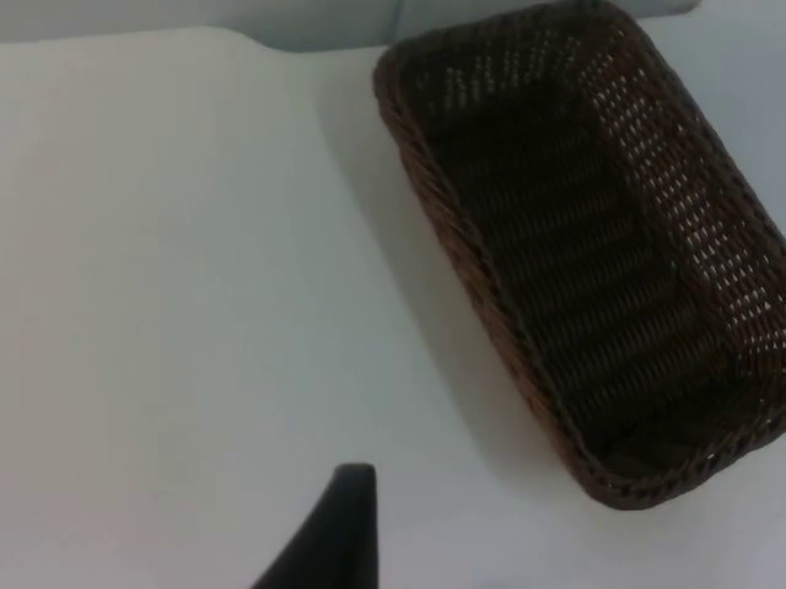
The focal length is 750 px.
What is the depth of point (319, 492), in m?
0.399
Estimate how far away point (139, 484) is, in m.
0.380
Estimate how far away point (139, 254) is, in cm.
42.6
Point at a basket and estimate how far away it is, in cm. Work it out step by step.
Pixel: (590, 246)
Opposite edges: (472, 305), (734, 163)
Size in the image = √((734 - 472)² + (305 - 163)²) = 298 px
Actual size ≈ 19.0 cm
Distance from the camera = focal length × actual size / size in the image = 750 × 19.0 / 298 = 47.8 cm
